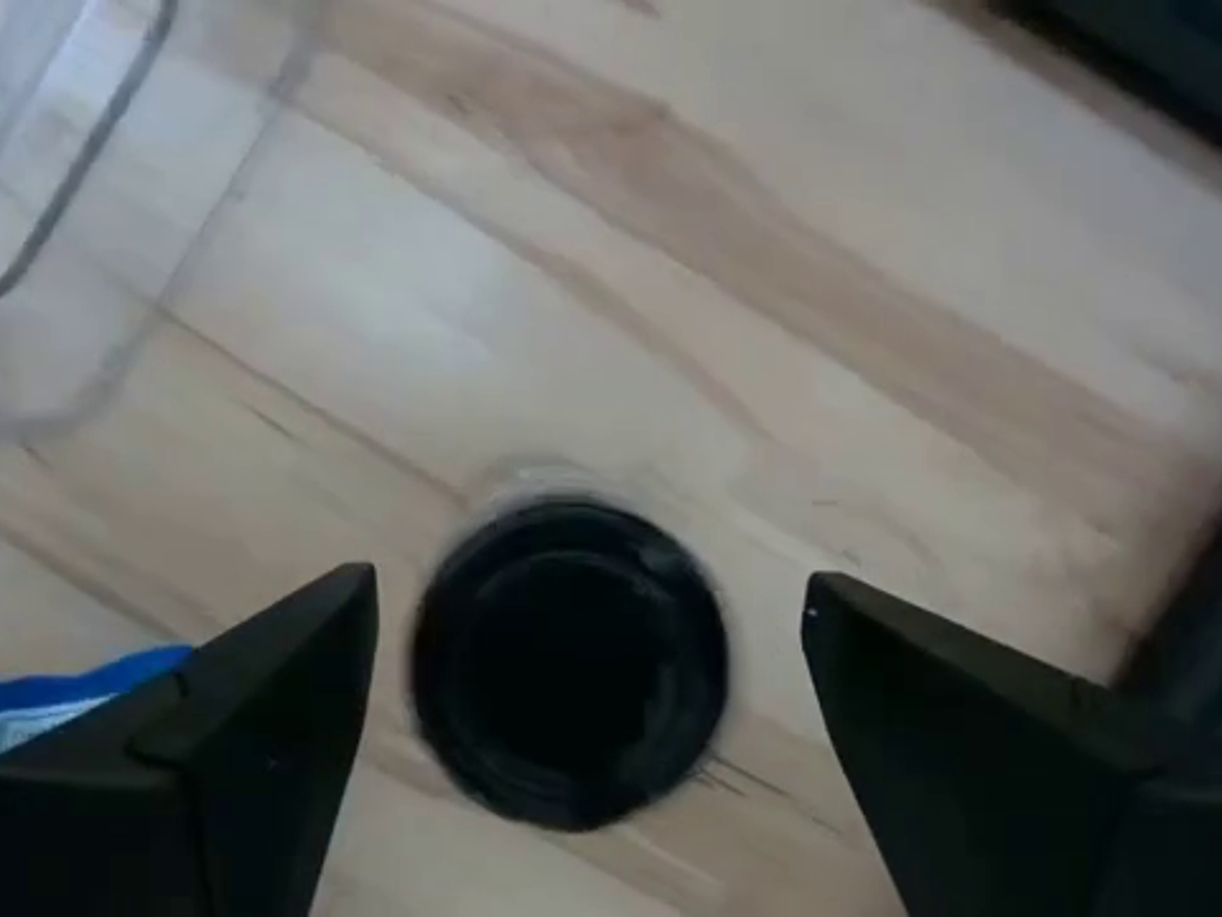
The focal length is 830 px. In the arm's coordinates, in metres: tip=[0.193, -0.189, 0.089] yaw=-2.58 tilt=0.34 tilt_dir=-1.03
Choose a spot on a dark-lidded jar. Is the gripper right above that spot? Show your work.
Dark-lidded jar: pixel (568, 666)
Going straight down, the gripper lands at: (595, 603)
Error right in the image ≈ -0.003 m
Error up in the image ≈ -0.007 m
Image right, in the arm's axes = (cos(yaw), sin(yaw)) = (cos(-2.58), sin(-2.58)) = (-0.846, -0.533)
Image up, in the arm's axes = (-sin(yaw), cos(yaw)) = (0.533, -0.846)
Move = error right × image right + error up × image up = -0.003 × (-0.846, -0.533) + (-0.007) × (0.533, -0.846) = (-0.001, 0.008) m
Goal = tip + move = (0.193, -0.189) + (-0.001, 0.008) = (0.192, -0.181) m
Distance to move = √((-0.001)² + 0.008²) = 0.008 m
Lined up (within 0.02 m)? 0.008 < 0.02, so yes
